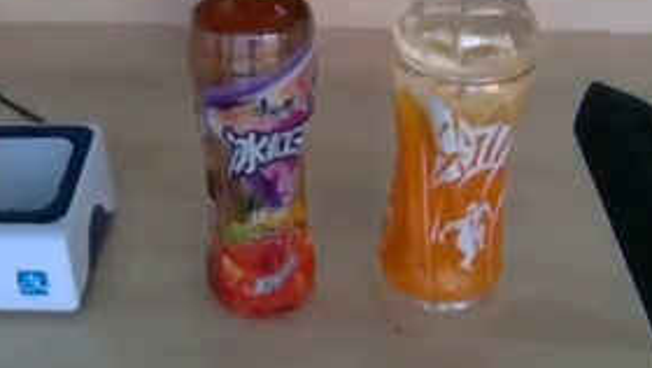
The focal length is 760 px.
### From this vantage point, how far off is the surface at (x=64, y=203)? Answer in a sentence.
The surface at (x=64, y=203) is at a depth of 42.0 centimeters.

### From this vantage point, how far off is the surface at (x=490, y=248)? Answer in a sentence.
The surface at (x=490, y=248) is at a depth of 41.0 centimeters.

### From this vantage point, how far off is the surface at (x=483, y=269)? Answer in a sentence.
The surface at (x=483, y=269) is at a depth of 41.4 centimeters.

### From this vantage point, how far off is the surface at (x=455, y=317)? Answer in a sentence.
The surface at (x=455, y=317) is at a depth of 43.4 centimeters.

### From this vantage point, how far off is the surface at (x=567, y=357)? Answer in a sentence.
The surface at (x=567, y=357) is at a depth of 41.4 centimeters.

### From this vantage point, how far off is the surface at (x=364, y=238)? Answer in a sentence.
The surface at (x=364, y=238) is at a depth of 48.6 centimeters.

